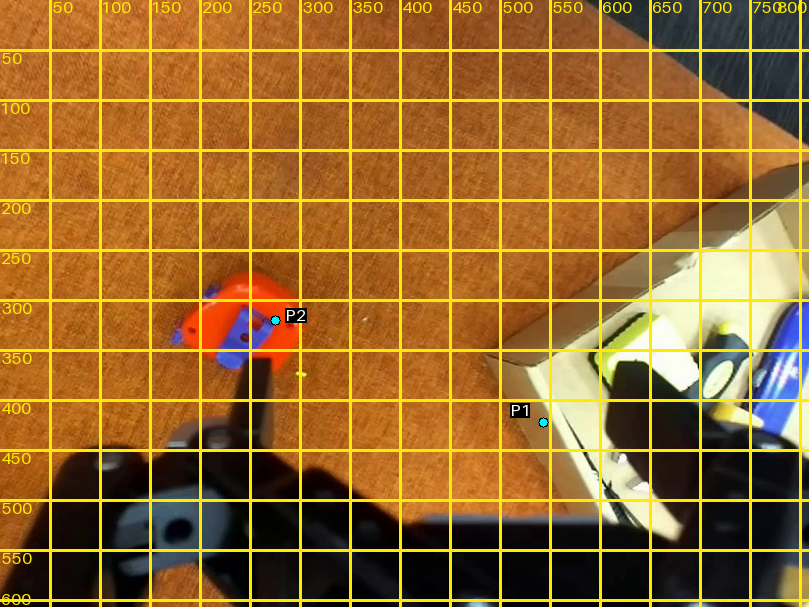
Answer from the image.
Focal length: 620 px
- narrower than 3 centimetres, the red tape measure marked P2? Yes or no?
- No.
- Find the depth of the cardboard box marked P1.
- 36.3 centimetres.
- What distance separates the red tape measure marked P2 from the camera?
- 33.1 centimetres.
